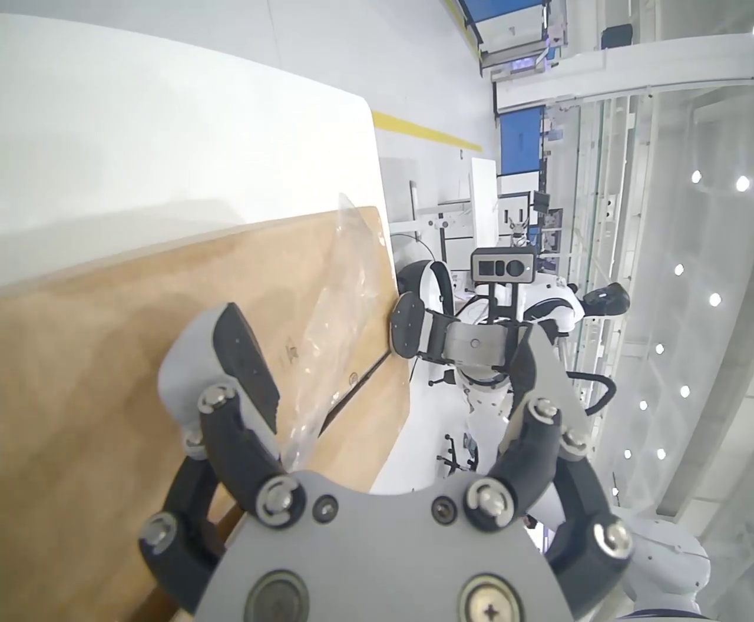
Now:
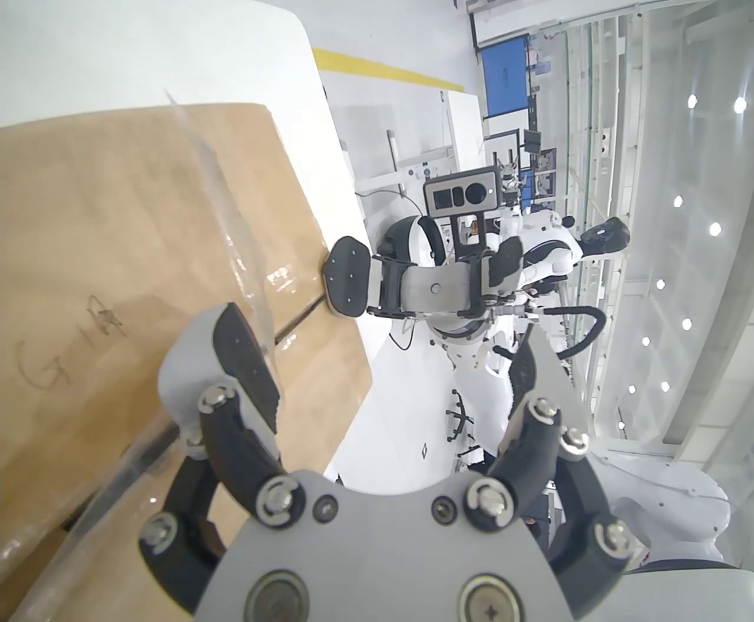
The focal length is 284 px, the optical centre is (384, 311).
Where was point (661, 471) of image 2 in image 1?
[651, 527]
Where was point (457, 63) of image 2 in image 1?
[478, 125]
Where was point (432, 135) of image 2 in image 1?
[449, 188]
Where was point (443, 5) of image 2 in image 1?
[469, 73]
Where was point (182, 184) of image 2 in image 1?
[333, 263]
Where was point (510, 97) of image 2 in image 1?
[523, 159]
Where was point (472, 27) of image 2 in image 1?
[493, 95]
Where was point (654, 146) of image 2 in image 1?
[658, 216]
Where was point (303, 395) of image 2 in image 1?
[369, 420]
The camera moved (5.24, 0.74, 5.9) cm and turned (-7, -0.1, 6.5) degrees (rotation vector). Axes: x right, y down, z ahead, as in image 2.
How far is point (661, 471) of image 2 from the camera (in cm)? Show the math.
Match in image 1: (651, 527)
Lens distortion: too large to triangulate
Estimated depth ≈ 40.4 cm
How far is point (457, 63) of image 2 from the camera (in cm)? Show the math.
Match in image 1: (478, 125)
Lens distortion: too large to triangulate
Estimated depth ≈ 372.4 cm
